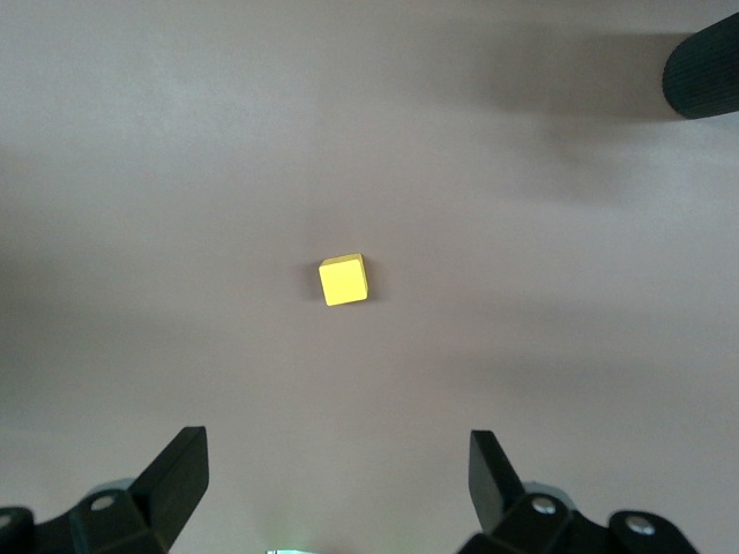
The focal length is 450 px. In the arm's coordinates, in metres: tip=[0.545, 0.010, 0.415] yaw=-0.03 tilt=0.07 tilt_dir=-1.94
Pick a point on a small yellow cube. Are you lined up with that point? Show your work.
Small yellow cube: pixel (342, 274)
Spot straight below the gripper: (368, 266)
Error right in the image ≈ -0.029 m
Error up in the image ≈ -0.001 m
Image right, in the arm's axes = (cos(yaw), sin(yaw)) = (cos(-0.03), sin(-0.03)) = (1.000, -0.030)
Image up, in the arm's axes = (-sin(yaw), cos(yaw)) = (0.030, 1.000)
Move = error right × image right + error up × image up = -0.029 × (1.000, -0.030) + (-0.001) × (0.030, 1.000) = (-0.029, 0.000) m
Target = tip + move = (0.545, 0.010) + (-0.029, 0.000) = (0.516, 0.010) m
Distance to move = √((-0.029)² + 0.000²) = 0.029 m
Lined up (within 0.02 m)? 0.029 ≥ 0.02, so no
